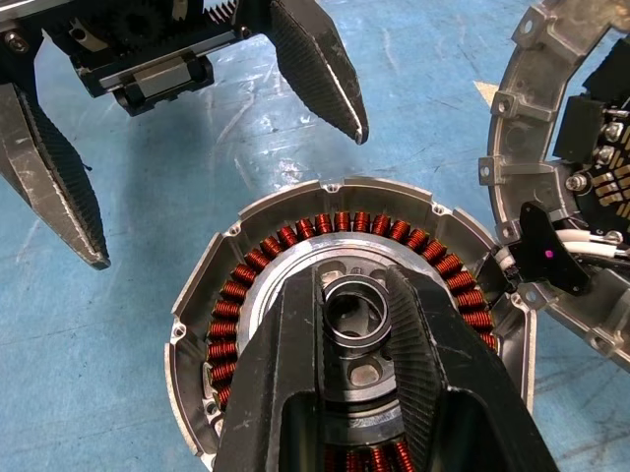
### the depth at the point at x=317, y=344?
6.7 cm

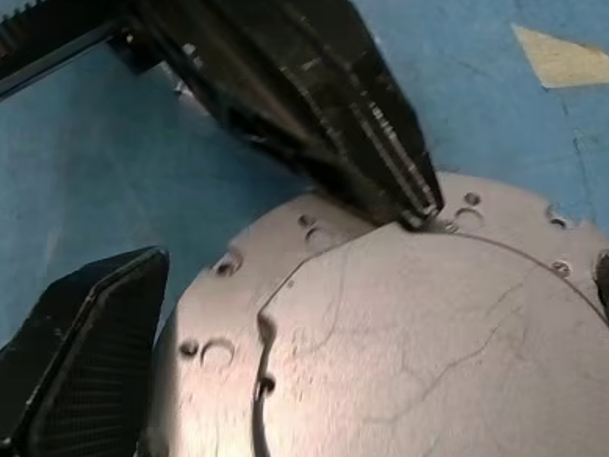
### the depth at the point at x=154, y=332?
9.5 cm

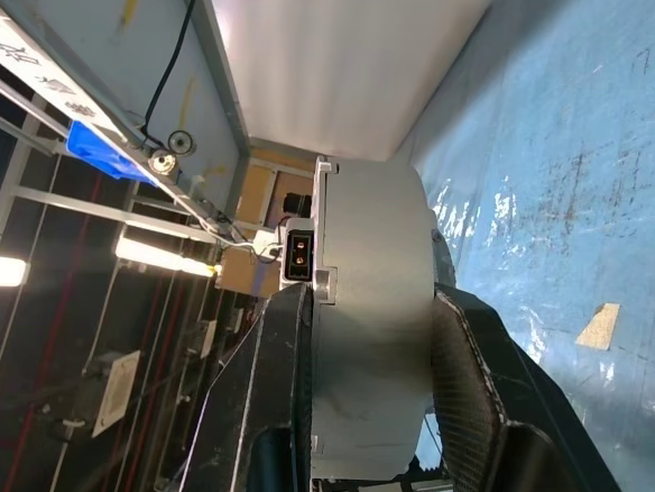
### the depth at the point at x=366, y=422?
9.5 cm

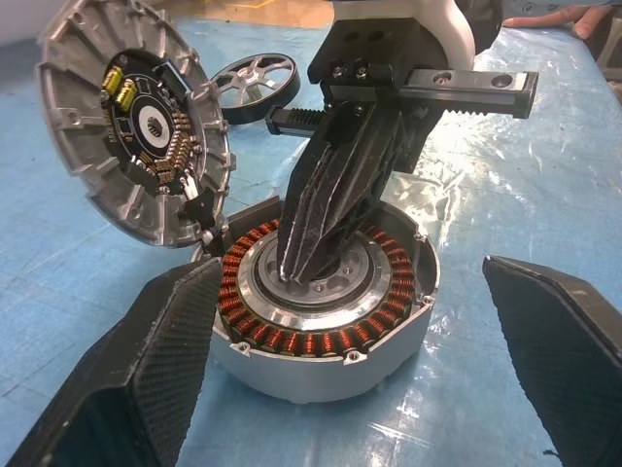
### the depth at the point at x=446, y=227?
21.2 cm

